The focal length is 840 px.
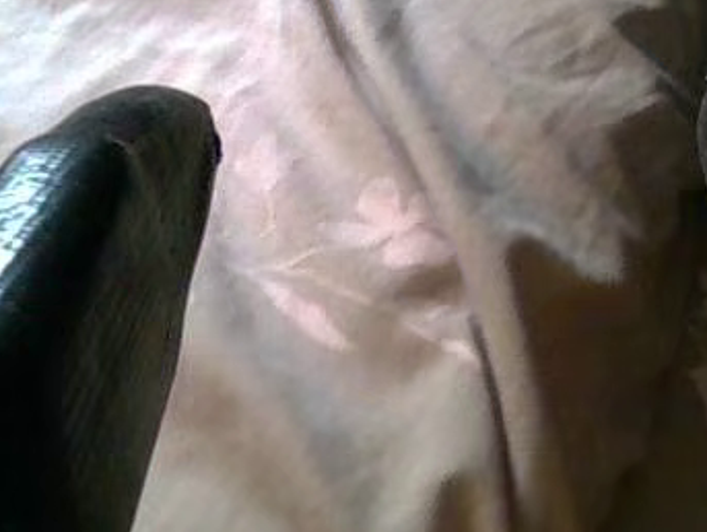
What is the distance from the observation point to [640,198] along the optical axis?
10.54 inches

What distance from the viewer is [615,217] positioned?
0.834 feet

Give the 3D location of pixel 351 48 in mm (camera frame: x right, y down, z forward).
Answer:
(-1, -81, 307)

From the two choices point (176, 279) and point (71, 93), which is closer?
point (176, 279)

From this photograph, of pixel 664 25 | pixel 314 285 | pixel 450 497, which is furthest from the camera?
pixel 664 25

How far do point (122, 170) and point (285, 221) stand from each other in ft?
0.603

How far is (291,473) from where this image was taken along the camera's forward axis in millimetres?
202

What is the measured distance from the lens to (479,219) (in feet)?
0.778

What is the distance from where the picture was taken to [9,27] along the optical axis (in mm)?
357

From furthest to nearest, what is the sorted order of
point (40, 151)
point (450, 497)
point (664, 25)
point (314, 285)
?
point (664, 25), point (314, 285), point (450, 497), point (40, 151)

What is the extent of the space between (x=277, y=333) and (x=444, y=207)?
6.1 centimetres

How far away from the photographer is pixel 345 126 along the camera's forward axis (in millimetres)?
279

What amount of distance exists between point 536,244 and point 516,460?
0.211 ft

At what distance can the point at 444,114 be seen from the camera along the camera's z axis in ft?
0.909

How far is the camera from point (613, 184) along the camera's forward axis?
0.262 meters

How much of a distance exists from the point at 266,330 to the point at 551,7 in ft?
0.569

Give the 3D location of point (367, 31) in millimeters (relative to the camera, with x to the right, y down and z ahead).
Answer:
(5, -88, 308)

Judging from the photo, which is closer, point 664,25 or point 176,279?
point 176,279

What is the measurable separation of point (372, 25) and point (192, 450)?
174 mm

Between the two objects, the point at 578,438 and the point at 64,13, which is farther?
the point at 64,13

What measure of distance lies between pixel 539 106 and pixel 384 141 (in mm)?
55

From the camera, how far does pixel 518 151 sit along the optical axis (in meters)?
0.263

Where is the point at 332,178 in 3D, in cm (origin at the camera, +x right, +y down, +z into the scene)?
(-0.7, -2.8, 26.4)
